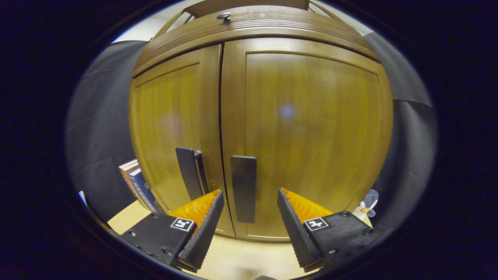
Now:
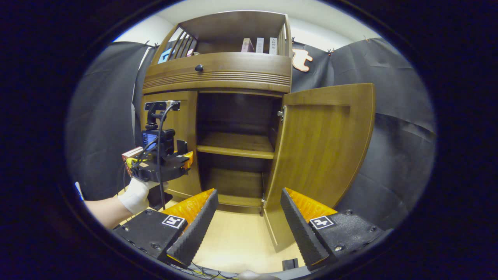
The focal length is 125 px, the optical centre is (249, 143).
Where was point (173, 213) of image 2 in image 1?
on the gripper
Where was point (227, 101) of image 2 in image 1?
hidden
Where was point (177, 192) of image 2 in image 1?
hidden
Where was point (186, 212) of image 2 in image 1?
on the gripper
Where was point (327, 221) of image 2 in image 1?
on the gripper
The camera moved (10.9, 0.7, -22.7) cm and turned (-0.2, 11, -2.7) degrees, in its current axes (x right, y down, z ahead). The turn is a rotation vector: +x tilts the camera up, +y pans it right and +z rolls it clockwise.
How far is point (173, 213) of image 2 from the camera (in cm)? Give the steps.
Same point in image 1: it moves with the camera, so can't triangulate
Depth ≈ 7.8 cm
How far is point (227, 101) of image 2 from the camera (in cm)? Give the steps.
Same point in image 1: hidden, so can't triangulate
Depth ≈ 72.1 cm
